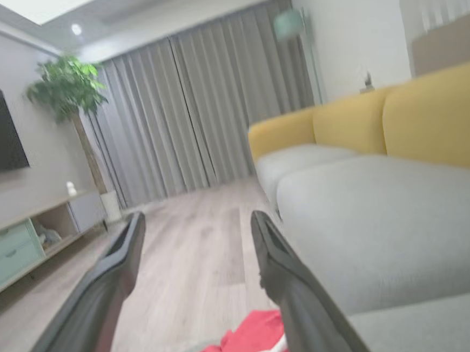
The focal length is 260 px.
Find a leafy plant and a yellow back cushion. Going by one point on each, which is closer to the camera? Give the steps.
Leafy plant: pixel (66, 92), depth ≈ 281.3 cm
Yellow back cushion: pixel (462, 120), depth ≈ 86.9 cm
Compare the depths: 86.9 < 281.3
Answer: yellow back cushion
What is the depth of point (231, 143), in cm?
362.7
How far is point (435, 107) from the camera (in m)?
0.99
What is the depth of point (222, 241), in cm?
176.5
